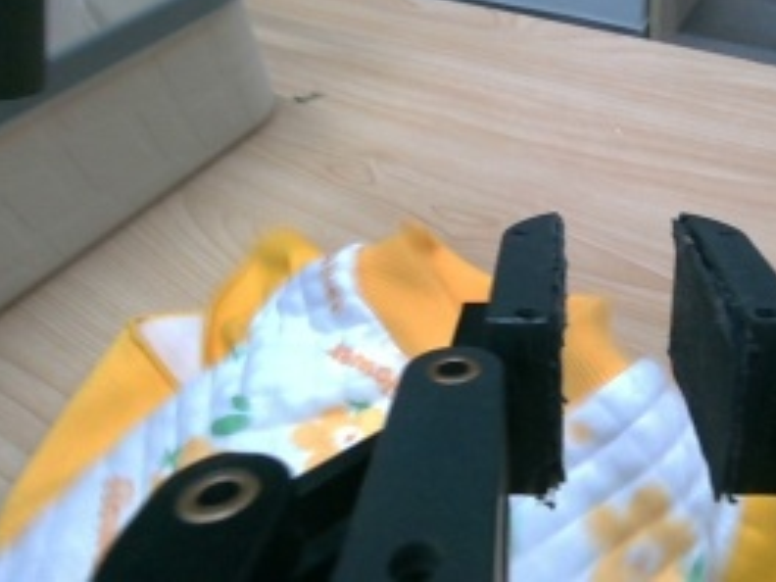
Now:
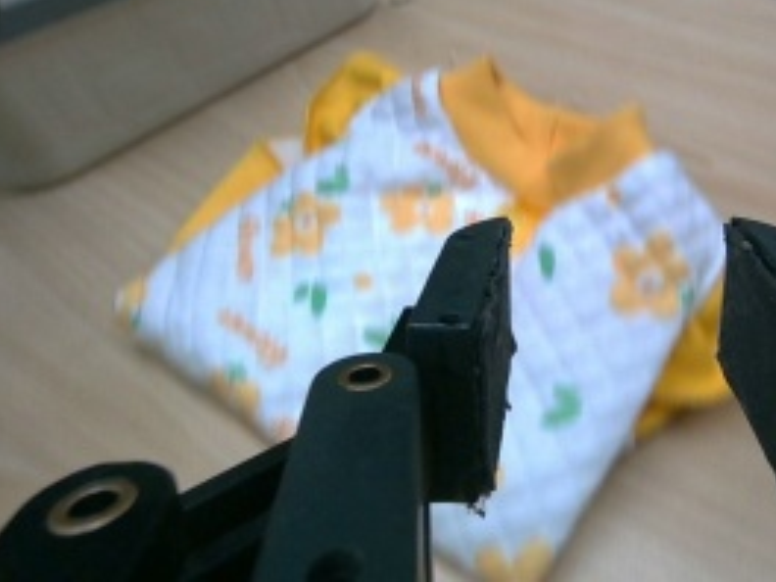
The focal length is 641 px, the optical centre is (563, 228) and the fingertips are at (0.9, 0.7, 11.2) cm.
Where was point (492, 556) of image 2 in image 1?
out of view
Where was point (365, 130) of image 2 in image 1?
[274, 331]
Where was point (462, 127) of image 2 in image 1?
[389, 315]
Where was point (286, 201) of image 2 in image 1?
[171, 445]
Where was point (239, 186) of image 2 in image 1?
[109, 403]
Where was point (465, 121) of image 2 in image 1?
[392, 306]
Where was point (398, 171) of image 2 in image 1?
[314, 388]
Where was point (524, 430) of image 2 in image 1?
out of view
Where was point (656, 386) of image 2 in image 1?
out of view
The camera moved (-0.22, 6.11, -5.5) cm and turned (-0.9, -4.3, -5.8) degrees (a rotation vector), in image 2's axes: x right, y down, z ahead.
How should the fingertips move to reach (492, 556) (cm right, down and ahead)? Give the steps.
Match in image 1: out of view, so can't triangulate
Depth ≈ 17.9 cm
Right of the camera = (x − centre x) × depth ÷ focal length = (492 − 563) × 17.9 ÷ 641 = -2.0 cm
Down from the camera = (y − centre y) × depth ÷ focal length = (556 − 228) × 17.9 ÷ 641 = 9.2 cm
Offset = (right, down, depth) − fingertips = (-2.0, 9.2, 17.9) − (0.9, 0.7, 11.2) = (-2.9, 8.5, 6.7) cm
Would closing now pinch that exact spot? no
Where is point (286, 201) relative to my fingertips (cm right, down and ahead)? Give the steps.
Match in image 1: (171, 445)
Lens distortion: small
Corrected for the turn = (171, 445) rotated by (0.9, 4.3, 5.8) degrees = (218, 389)
Shift in y = 389 − 201 = 188 px
Pixels from centre = 389 − 228 = 161 px
Depth = (focal length × move down − pixels from centre × move ahead) ÷ shift = (641 × 6.11 − 161 × (-5.5)) ÷ 188 = (3916.51 − (-885.5)) ÷ 188 = 4802.01 ÷ 188 = 25.5 cm
Right of the camera = (x − centre x) × depth ÷ focal length = (286 − 563) × 25.5 ÷ 641 = -11.0 cm
Down from the camera = (y − centre y) × depth ÷ focal length = (201 − 228) × 25.5 ÷ 641 = -1.1 cm
Offset = (right, down, depth) − fingertips = (-11.0, -1.1, 25.5) − (0.9, 0.7, 11.2) = (-11.9, -1.8, 14.3) cm
Would closing now pinch that exact spot? no
